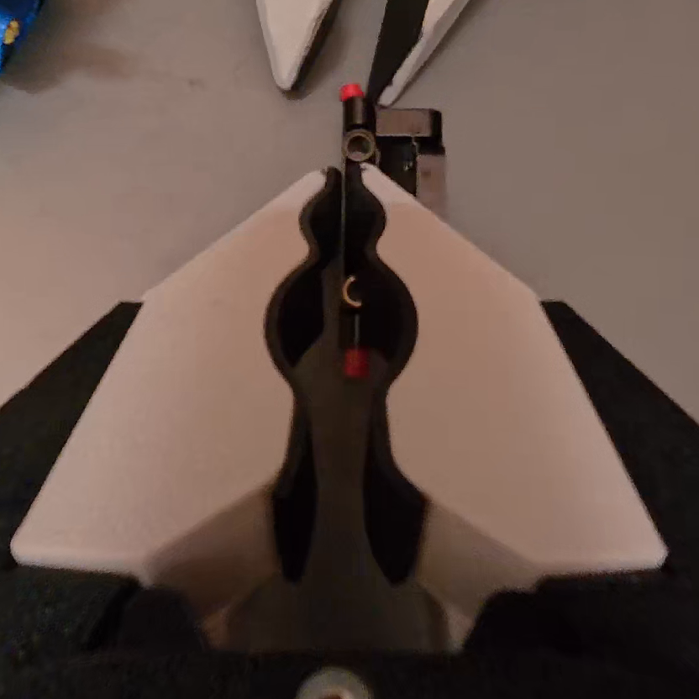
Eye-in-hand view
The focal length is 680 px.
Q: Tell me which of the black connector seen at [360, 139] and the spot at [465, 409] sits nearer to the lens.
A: The spot at [465, 409], I think.
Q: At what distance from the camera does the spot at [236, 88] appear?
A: Around 14.9 cm.
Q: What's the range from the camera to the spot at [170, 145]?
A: Close to 14.4 cm.
